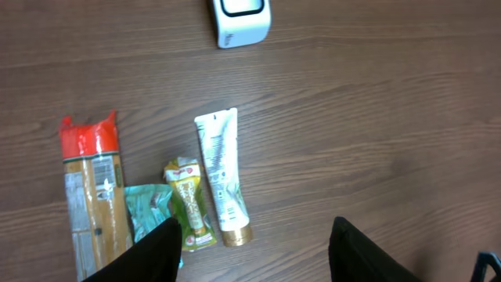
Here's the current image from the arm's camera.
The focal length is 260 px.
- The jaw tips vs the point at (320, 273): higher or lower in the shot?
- In the shot, the jaw tips appear higher than the point at (320, 273).
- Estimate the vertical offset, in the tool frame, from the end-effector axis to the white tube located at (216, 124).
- The up/down offset of the white tube located at (216, 124) from the tool axis, in the gripper frame, is 8.6 centimeters down.
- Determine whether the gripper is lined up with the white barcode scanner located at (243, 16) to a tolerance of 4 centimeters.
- no
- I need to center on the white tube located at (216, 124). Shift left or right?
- From the hand's current position, the white tube located at (216, 124) is to the left.
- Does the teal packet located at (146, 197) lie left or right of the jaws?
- The side of the gripper that the teal packet located at (146, 197) is on is the left.
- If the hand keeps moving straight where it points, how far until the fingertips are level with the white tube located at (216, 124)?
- The remaining forward travel before the fingers are even with the white tube located at (216, 124) is 31.3 centimeters.
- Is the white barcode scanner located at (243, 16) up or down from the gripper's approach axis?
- For pointing at the white barcode scanner located at (243, 16), the required vertical shift in the tool frame is up.
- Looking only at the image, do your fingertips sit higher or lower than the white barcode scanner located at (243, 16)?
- In the image, the fingertips appear lower than the white barcode scanner located at (243, 16).
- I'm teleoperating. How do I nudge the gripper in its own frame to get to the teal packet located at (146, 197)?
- The fingertips will meet the teal packet located at (146, 197) after a gripper-frame move of 15.3 centimeters left, 16.3 centimeters down and 22.5 centimeters forward.
